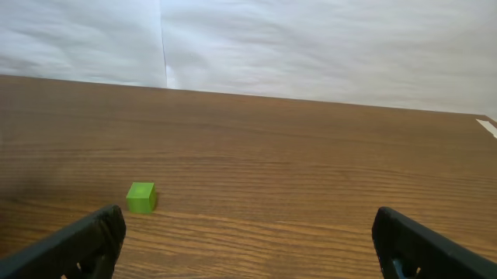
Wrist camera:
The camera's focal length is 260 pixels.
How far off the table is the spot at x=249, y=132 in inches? 0.0 inches.
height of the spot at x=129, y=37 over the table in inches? 4.6 inches.
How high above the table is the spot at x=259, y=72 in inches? 2.3 inches.
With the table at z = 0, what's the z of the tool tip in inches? 6.7 inches.
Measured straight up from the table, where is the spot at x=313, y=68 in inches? 3.1 inches.
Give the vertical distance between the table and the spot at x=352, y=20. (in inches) 7.4 inches.
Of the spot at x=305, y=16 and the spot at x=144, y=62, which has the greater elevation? The spot at x=305, y=16.
